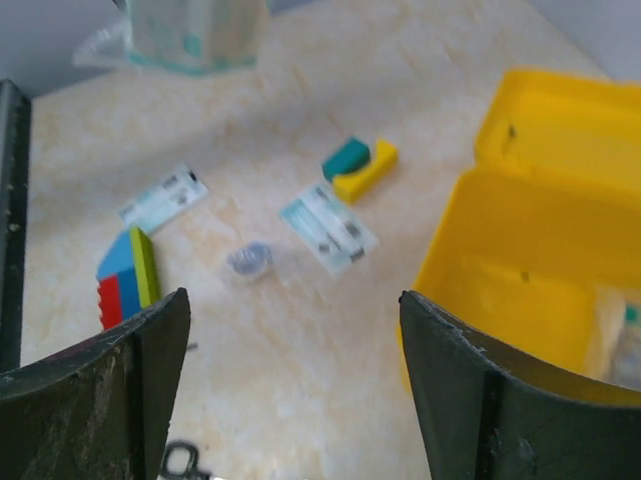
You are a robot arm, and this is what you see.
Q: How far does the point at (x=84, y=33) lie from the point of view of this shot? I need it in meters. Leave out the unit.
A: 0.646
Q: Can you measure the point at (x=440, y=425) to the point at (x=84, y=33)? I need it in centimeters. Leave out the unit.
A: 75.7
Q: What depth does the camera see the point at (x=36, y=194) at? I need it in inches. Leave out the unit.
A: 20.9
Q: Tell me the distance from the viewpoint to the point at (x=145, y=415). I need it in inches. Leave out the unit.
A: 4.1
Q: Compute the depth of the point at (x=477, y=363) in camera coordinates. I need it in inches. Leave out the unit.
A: 3.5
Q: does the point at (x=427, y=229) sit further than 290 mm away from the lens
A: yep
